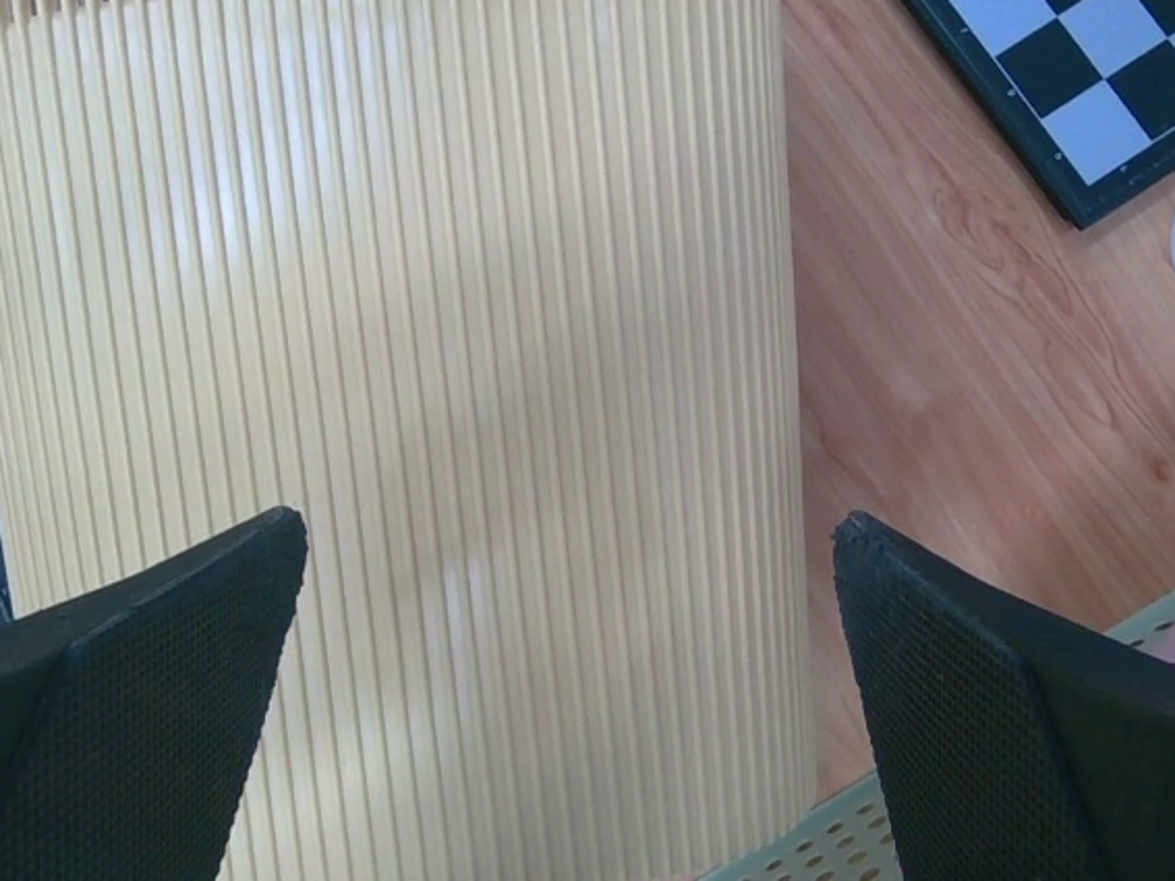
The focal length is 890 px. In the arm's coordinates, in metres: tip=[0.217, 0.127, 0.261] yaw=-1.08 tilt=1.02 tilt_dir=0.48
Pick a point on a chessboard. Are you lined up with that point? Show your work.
Chessboard: pixel (1111, 42)
Where the gripper would land if lowered straight down: (569, 537)
Offset right in the picture ≈ 0.241 m
Offset up in the picture ≈ 0.225 m
Picture right, in the arm's axes = (cos(yaw), sin(yaw)) = (cos(-1.08), sin(-1.08)) = (0.471, -0.882)
Picture up, in the arm's axes = (-sin(yaw), cos(yaw)) = (0.882, 0.471)
Move = offset right · picture right + offset up · picture up = 0.241 · (0.471, -0.882) + 0.225 · (0.882, 0.471) = (0.312, -0.107) m
Goal = tip + move = (0.217, 0.127) + (0.312, -0.107) = (0.529, 0.020) m
Distance to move = √(0.312² + (-0.107)²) = 0.330 m
Lined up (within 0.02 m)? 0.330 ≥ 0.02, so no
